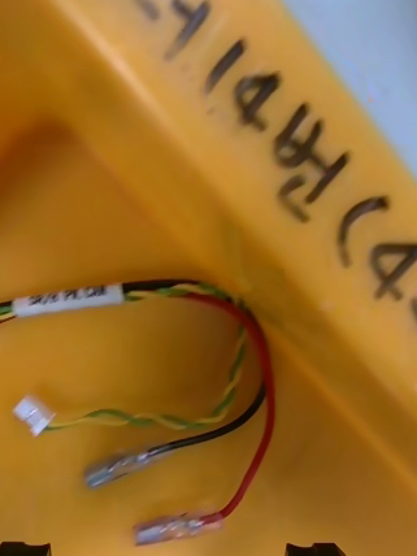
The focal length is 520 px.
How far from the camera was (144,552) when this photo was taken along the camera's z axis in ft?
0.421

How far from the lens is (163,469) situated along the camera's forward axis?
12.6 cm

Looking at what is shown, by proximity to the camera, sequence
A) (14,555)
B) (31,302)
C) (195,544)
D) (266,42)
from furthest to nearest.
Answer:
(195,544), (31,302), (14,555), (266,42)

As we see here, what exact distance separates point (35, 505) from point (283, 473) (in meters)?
0.064

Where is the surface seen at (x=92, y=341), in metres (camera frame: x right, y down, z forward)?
(-0.027, 0.015, 0.118)

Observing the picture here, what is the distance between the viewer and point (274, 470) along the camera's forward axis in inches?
5.19

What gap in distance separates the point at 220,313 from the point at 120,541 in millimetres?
65

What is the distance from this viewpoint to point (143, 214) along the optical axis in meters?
0.116

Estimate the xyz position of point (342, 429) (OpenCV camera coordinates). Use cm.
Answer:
(3.5, 3.9, 13.3)

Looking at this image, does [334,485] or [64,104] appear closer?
[64,104]

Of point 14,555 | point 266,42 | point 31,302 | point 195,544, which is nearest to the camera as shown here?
point 266,42

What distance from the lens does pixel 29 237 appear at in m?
0.112

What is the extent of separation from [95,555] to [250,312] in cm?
7.5

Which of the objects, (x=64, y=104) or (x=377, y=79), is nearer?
(x=64, y=104)

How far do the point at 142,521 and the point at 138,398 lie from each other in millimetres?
34

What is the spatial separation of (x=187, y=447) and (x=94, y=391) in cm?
2.8

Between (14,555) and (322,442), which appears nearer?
(14,555)

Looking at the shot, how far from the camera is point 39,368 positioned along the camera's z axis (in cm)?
11.6

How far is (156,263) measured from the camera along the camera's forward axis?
0.118 metres

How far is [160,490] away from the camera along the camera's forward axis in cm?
12.7

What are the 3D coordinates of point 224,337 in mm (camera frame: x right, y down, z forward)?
(4, 14, 124)

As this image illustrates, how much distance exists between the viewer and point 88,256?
4.52 inches

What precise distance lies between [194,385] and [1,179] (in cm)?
6.4
